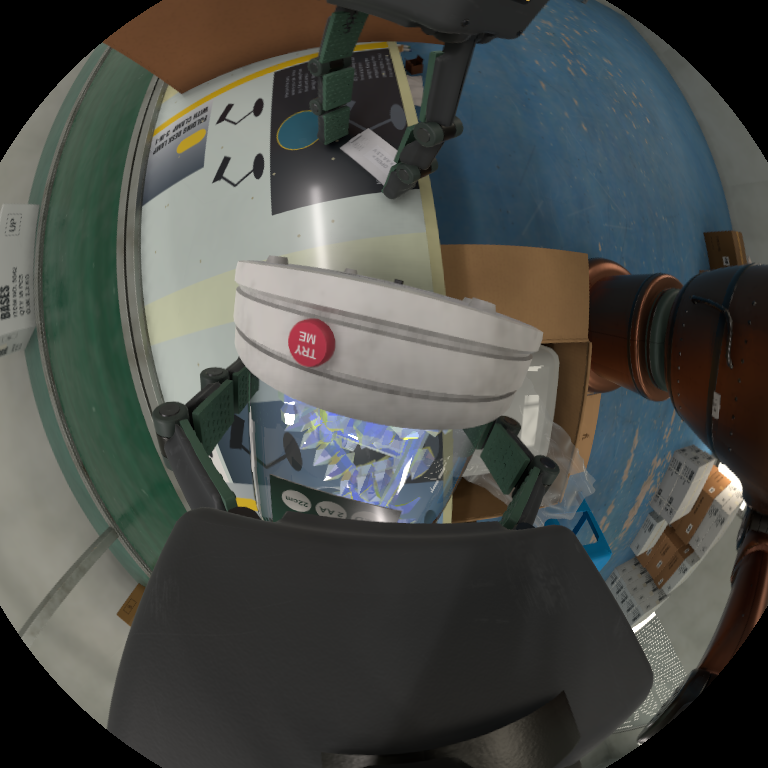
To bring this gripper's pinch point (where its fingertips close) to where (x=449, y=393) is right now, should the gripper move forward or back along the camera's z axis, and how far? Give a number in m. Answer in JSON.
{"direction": "back", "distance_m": 0.098}

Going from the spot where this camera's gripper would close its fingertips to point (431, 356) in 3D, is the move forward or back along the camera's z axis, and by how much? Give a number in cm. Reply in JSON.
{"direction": "back", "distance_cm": 10.3}

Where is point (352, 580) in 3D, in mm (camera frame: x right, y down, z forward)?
(-5, 30, 33)

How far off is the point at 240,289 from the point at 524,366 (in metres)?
0.11

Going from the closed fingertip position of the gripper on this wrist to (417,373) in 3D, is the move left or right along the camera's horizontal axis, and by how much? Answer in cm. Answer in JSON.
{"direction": "right", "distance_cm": 2.0}

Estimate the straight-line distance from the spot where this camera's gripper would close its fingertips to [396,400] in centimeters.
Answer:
9.9

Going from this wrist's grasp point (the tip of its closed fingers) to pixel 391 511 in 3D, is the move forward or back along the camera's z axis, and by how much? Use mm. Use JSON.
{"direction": "back", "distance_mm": 78}

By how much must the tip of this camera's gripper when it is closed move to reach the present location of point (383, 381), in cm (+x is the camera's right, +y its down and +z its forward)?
(1.2, -0.5, -10.2)

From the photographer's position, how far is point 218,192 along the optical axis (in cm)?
17.5

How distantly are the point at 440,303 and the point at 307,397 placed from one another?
0.04 meters

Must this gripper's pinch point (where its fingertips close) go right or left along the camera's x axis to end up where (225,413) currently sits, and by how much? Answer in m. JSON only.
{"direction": "left", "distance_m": 0.064}

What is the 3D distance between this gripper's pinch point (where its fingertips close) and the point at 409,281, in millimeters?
94

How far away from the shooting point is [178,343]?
8.73 inches

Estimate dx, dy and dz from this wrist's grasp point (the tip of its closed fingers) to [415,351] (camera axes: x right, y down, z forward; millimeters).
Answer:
(20, -13, -104)

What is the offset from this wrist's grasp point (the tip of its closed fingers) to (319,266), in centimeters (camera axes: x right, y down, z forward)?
(-4.0, -9.9, 2.7)

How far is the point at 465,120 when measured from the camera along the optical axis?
665 millimetres

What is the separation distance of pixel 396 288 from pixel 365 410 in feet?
0.11

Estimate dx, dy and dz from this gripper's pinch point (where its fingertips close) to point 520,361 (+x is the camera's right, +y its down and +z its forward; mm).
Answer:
(58, -12, -88)

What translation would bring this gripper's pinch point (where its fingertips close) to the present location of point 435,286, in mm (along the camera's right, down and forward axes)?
(52, -81, 27)

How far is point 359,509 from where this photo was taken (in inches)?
3.67
